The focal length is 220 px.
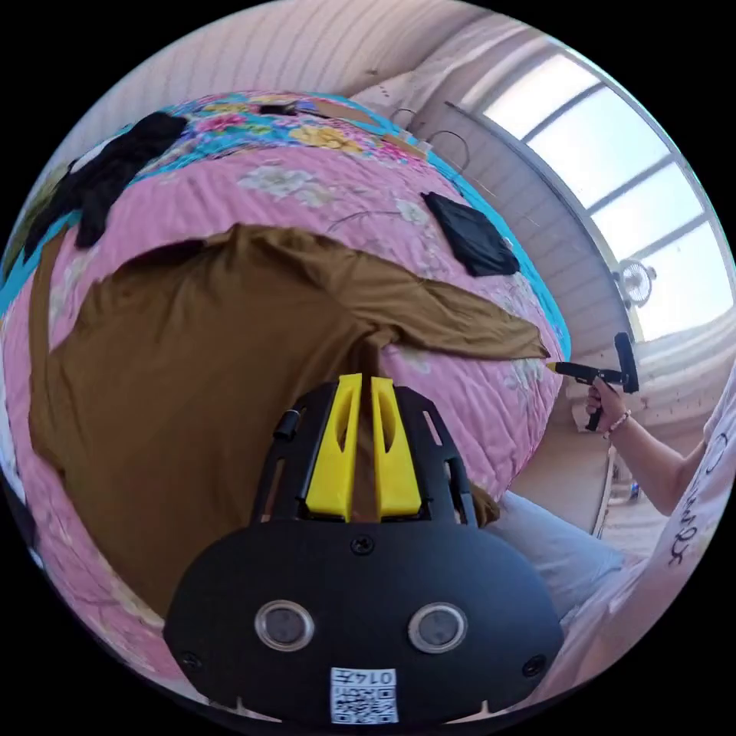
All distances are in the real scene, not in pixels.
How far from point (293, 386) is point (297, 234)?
0.195 m

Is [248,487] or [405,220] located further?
[405,220]

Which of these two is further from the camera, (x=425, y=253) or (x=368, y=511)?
(x=425, y=253)

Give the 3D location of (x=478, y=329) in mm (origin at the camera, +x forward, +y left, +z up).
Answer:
(333, -180, 78)

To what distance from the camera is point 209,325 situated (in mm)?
169

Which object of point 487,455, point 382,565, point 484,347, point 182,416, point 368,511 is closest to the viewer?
point 382,565

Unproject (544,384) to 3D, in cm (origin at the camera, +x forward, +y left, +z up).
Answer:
(41.2, -41.2, -2.1)

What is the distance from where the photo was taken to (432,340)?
0.275 metres

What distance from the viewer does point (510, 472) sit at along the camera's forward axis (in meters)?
0.296

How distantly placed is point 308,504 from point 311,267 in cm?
23.9

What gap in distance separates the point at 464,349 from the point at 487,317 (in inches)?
4.97

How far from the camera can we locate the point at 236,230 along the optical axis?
0.633 feet

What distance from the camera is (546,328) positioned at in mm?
517

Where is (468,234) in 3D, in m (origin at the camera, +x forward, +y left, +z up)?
(0.409, -0.228, 0.326)

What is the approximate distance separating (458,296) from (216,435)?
38.4cm

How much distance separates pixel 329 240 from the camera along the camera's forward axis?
0.251 meters

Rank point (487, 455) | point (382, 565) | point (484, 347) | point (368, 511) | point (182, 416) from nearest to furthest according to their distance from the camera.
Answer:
point (382, 565) < point (182, 416) < point (368, 511) < point (487, 455) < point (484, 347)

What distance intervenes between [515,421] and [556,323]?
573mm

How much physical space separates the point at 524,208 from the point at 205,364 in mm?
1641

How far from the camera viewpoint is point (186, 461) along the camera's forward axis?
132 millimetres

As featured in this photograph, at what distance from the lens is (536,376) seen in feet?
1.306

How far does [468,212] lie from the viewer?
457 millimetres

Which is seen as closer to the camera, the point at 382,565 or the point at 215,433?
the point at 382,565
